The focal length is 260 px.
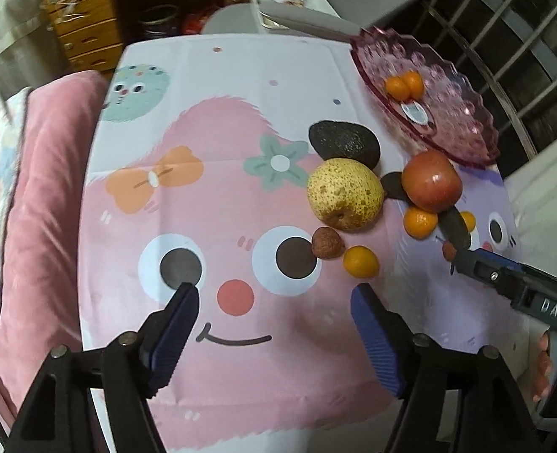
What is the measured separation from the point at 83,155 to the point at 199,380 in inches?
20.07

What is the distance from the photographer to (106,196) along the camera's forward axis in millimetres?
236

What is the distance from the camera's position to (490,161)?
0.26 metres

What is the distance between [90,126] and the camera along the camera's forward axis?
1.450 feet

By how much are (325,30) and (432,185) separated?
1.198ft

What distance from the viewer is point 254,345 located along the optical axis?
222 millimetres

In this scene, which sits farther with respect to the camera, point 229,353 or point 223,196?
point 223,196

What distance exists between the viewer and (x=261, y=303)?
0.770 feet

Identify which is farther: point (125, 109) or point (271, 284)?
point (125, 109)

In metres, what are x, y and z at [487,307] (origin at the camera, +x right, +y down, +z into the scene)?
(0.308, 0.121, 0.276)

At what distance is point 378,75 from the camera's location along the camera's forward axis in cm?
33.7

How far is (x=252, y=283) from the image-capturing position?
23.9 cm

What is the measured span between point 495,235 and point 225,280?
414 mm

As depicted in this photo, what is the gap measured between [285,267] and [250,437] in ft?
0.60

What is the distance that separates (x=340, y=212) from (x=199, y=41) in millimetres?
350

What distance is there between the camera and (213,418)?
0.636 ft

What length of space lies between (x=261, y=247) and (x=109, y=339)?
18.2cm

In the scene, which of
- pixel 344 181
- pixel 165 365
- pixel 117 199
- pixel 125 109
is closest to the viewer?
pixel 165 365

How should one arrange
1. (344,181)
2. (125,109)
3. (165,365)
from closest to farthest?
(165,365)
(344,181)
(125,109)

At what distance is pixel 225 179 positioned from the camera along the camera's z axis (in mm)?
264

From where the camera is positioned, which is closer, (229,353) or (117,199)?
(229,353)

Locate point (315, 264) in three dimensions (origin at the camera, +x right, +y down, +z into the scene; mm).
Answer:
(37, 38, 254)

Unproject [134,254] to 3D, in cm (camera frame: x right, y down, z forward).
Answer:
(-14.1, 2.8, 22.6)
